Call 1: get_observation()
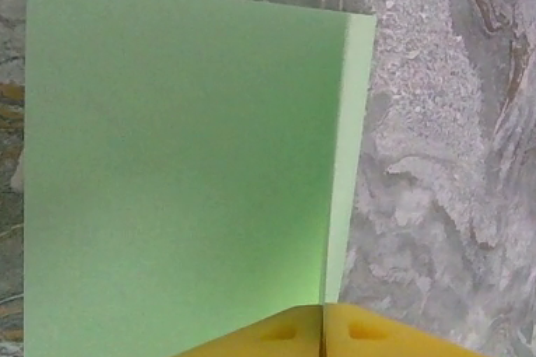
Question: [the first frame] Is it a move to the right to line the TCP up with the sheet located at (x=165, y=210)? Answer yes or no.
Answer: No.

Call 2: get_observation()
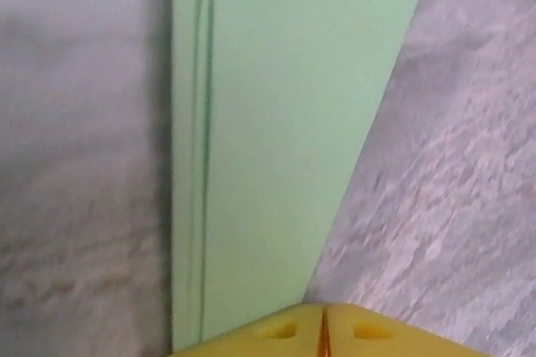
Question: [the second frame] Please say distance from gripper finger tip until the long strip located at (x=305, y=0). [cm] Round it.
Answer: 6cm.

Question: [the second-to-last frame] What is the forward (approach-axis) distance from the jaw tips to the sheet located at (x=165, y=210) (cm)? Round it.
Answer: 1cm.

